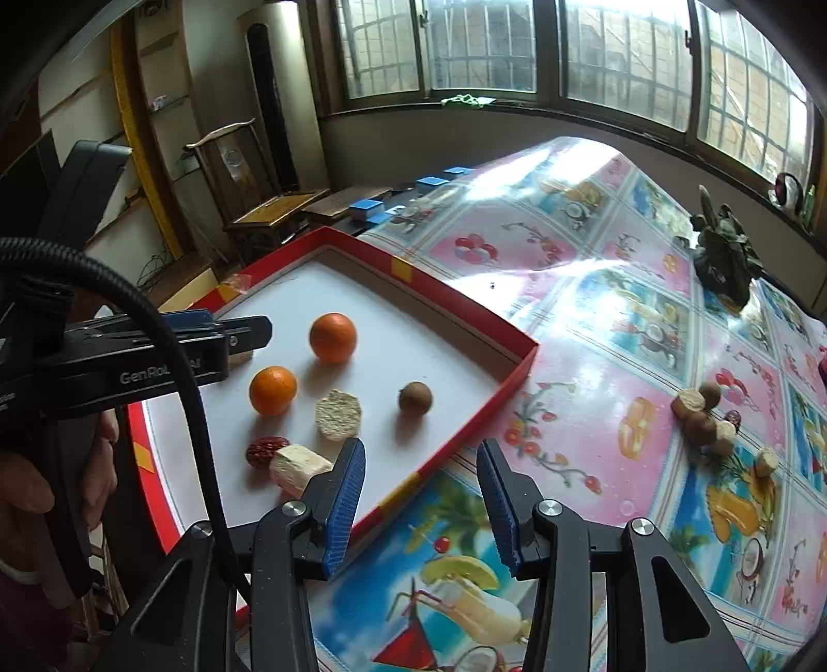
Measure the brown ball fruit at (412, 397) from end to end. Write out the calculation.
Actual size ≈ 2.0 cm
Endpoints: (398, 396), (432, 400)
Size in the image = √((432 - 398)² + (400 - 396)²) = 34 px
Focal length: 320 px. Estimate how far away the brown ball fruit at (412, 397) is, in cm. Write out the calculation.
Depth = focal length × actual size / size in the image = 320 × 2.0 / 34 = 18.8 cm
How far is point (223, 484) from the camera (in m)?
0.172
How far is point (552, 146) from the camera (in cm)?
40.4
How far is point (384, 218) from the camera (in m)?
0.368
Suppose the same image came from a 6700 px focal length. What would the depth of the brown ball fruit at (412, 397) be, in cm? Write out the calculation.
Depth = focal length × actual size / size in the image = 6700 × 2.0 / 34 = 394.1 cm
